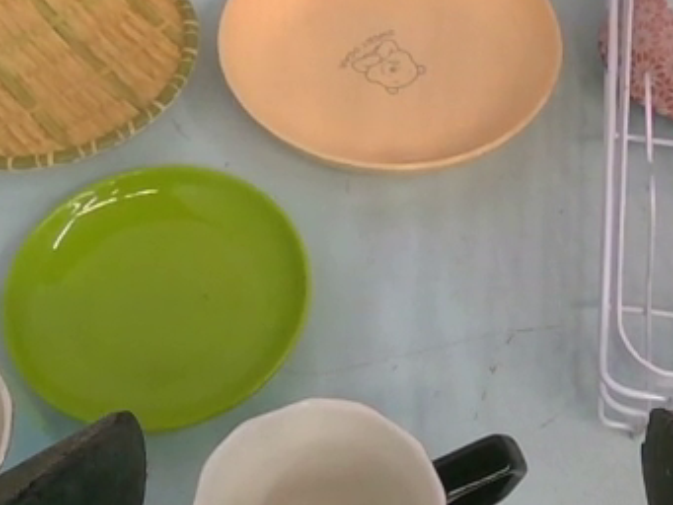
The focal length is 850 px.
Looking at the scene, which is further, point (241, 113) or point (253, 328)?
point (241, 113)

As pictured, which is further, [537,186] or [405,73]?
[405,73]

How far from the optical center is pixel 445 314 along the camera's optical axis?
43.4 centimetres

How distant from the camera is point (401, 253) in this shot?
455mm

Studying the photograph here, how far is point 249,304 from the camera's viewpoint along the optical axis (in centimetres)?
43.5

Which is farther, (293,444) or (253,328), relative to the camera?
(253,328)

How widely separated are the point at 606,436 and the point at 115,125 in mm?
314

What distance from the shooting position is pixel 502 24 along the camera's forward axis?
53.0cm

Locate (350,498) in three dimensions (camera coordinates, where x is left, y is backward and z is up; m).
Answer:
(-0.006, -0.335, -0.099)

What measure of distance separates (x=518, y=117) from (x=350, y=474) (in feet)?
0.807

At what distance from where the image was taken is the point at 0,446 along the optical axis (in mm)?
288

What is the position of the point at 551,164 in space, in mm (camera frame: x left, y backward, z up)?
(-124, -484, 50)

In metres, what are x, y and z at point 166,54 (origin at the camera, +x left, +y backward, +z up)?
(0.098, -0.518, 0.115)

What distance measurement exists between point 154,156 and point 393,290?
159 millimetres

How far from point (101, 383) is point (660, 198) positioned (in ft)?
1.031

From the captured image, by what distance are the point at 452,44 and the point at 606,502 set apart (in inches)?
11.48

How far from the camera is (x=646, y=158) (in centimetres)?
48.4

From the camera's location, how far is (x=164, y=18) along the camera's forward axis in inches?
20.94

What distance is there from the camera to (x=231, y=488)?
0.915 ft

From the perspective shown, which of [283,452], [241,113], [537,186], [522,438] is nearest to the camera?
[283,452]

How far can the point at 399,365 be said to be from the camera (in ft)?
1.376

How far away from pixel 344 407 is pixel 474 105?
0.873 feet

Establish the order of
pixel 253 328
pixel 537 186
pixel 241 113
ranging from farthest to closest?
pixel 241 113 → pixel 537 186 → pixel 253 328
